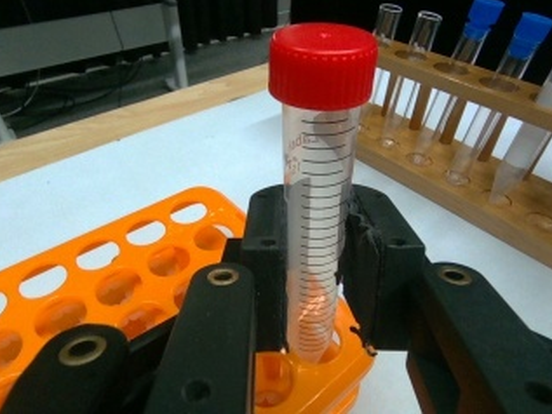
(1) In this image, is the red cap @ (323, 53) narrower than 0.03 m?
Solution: yep
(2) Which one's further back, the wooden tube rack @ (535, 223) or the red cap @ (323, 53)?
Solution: the wooden tube rack
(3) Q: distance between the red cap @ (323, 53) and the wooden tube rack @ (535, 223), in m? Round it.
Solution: roughly 0.24 m
